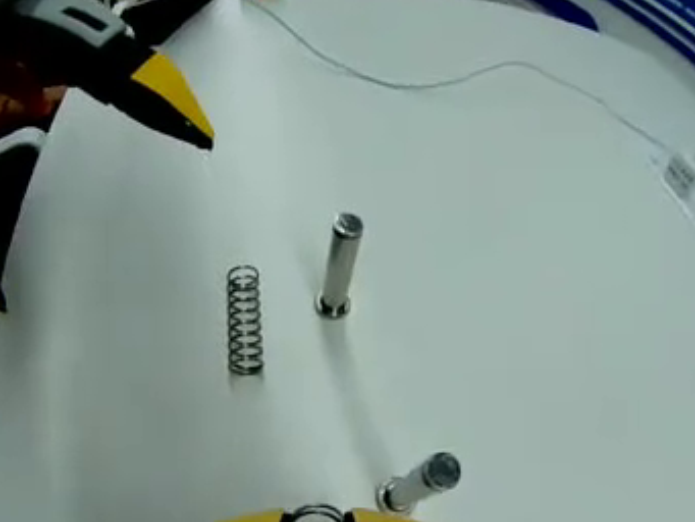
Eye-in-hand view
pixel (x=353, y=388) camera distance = 18 cm.
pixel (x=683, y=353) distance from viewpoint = 22 cm.
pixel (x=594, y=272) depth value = 25 cm.
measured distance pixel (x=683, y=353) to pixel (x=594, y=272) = 9 cm.
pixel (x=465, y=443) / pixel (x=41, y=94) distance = 28 cm.
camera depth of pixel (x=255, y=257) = 22 cm.
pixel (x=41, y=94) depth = 18 cm.
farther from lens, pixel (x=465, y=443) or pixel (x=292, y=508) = Pixel (x=465, y=443).
